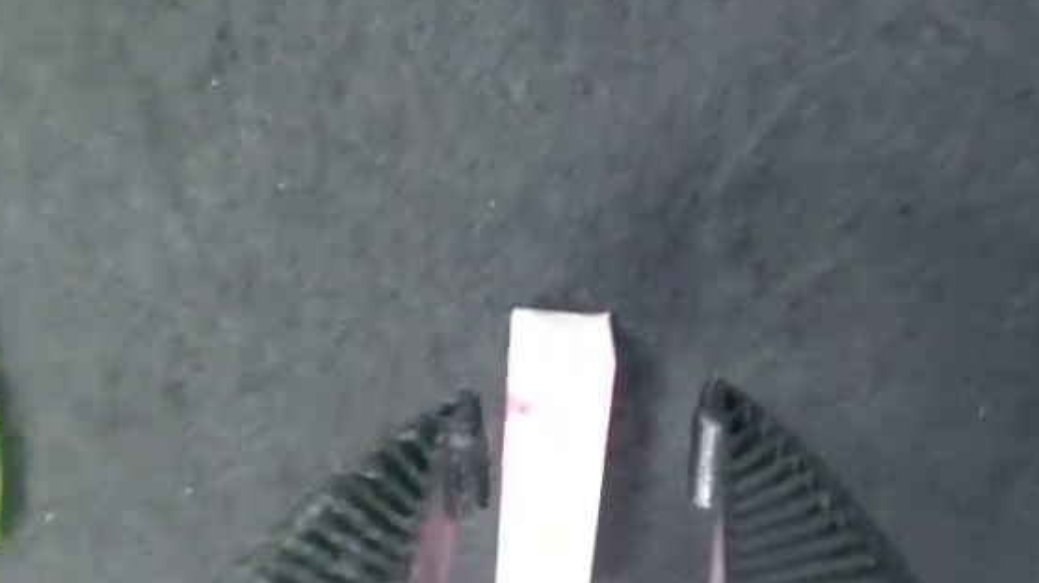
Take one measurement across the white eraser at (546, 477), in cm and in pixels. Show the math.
Physical span ≈ 1.5 cm
Endpoints: (502, 475), (601, 481)
Apparent span = √((601 − 502)² + (481 − 475)²) = 99 px
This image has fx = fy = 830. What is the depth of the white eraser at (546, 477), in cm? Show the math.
Distance = focal length × physical span / apparent span = 830 × 1.5 / 99 = 12.6 cm
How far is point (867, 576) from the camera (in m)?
0.092
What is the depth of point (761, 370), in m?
0.146
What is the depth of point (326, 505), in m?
0.103
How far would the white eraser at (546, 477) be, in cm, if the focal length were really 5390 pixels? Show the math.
Distance = focal length × physical span / apparent span = 5390 × 1.5 / 99 = 81.7 cm
